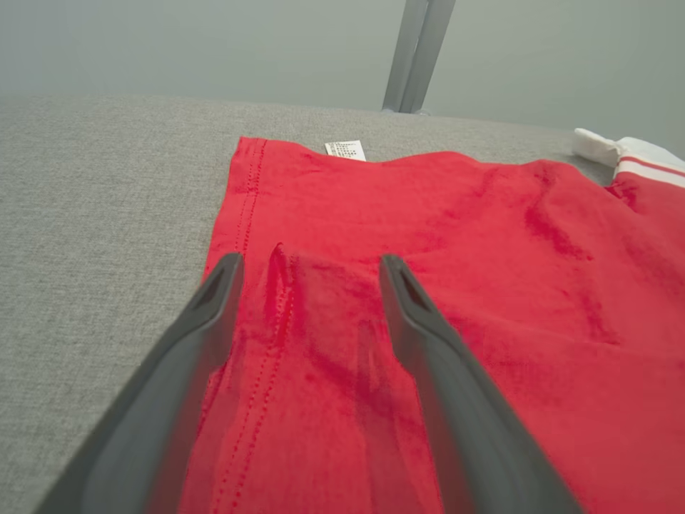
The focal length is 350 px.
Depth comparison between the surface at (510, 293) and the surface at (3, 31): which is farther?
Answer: surface at (3, 31)
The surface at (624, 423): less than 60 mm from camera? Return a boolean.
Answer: false
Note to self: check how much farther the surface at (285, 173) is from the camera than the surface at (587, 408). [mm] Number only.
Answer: 61
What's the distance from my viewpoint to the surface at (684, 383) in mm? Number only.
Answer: 151
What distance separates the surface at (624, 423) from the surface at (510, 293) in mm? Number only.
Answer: 63
